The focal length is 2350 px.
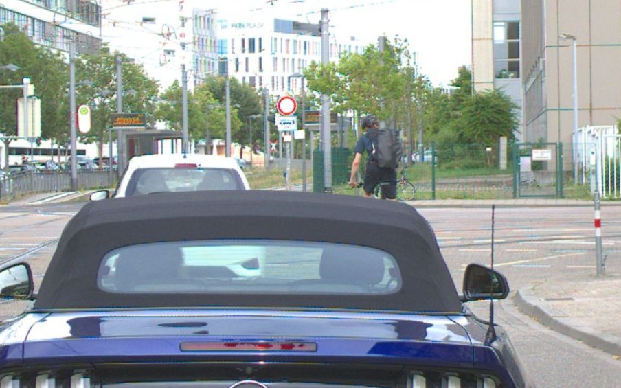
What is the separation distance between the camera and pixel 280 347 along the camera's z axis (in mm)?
6649

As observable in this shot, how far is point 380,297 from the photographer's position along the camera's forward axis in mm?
8201

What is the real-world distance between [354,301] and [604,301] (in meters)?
16.1

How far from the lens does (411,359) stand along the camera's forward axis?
22.3 feet

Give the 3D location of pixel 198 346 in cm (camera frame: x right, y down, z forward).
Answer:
(-32, 43, 672)

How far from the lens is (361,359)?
677cm

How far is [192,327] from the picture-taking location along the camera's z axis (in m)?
7.05

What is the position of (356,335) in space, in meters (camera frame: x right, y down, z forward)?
(0.14, 0.42, 7.07)

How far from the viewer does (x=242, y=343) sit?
6.88m

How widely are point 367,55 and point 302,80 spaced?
223 inches

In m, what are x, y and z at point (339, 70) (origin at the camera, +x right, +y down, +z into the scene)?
(0.97, -4.05, 77.69)

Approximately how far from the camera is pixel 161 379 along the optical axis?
261 inches

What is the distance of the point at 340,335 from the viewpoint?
23.1 ft

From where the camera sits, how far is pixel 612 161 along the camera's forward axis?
70.9 metres

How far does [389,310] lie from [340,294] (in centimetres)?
16
